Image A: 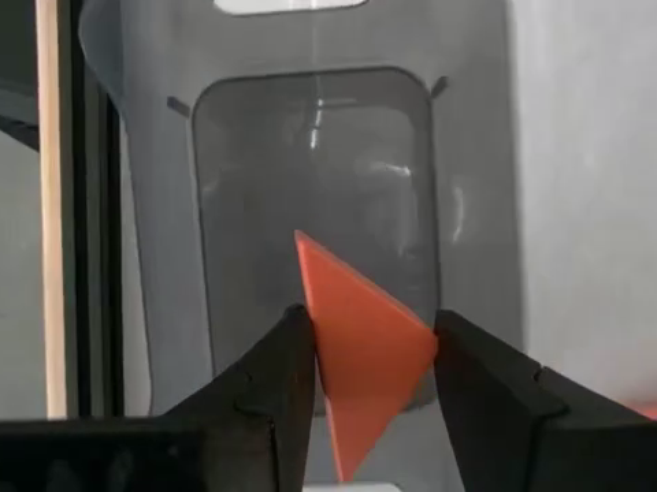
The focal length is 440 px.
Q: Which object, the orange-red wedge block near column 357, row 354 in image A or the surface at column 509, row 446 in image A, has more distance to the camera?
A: orange-red wedge block near column 357, row 354 in image A
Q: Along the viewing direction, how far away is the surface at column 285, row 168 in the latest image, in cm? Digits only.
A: 22.5
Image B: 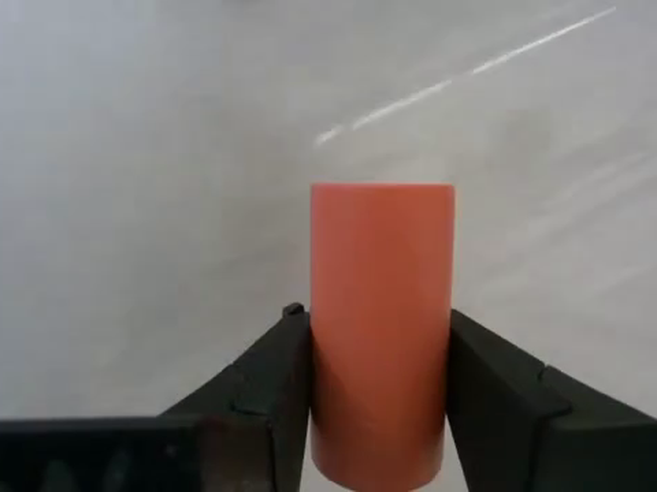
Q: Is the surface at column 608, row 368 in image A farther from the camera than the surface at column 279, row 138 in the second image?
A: yes
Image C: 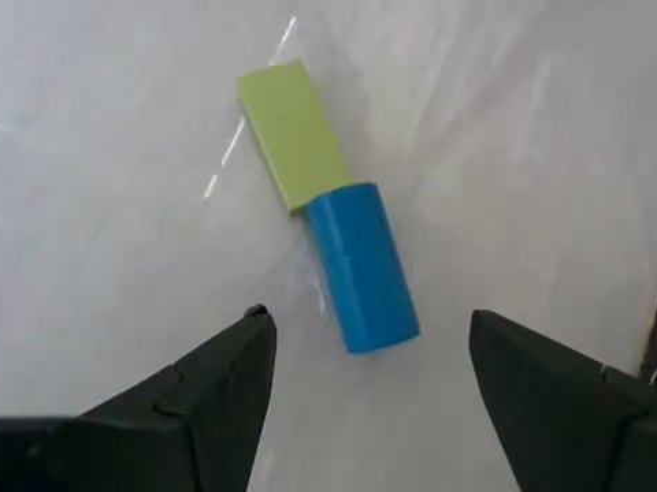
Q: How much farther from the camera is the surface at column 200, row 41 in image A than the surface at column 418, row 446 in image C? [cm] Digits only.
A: 3.3
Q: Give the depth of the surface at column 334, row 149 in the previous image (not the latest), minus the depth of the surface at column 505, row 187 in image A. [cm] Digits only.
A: -5.9
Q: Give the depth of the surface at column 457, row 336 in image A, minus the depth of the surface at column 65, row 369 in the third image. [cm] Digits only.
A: -8.9
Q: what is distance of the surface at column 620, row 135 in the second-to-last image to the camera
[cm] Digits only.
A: 18.0
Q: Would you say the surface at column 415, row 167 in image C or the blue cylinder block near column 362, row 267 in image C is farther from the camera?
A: surface at column 415, row 167 in image C
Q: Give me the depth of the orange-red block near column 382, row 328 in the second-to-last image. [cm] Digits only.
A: 8.2
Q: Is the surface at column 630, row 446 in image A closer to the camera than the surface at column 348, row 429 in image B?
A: yes
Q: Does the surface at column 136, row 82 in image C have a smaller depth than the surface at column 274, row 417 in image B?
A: no
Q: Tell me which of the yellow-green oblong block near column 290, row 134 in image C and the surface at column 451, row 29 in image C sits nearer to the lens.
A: yellow-green oblong block near column 290, row 134 in image C
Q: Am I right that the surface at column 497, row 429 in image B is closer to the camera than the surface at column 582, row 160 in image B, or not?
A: yes
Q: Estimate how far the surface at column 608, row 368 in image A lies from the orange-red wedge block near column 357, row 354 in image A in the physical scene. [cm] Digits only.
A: 18.9
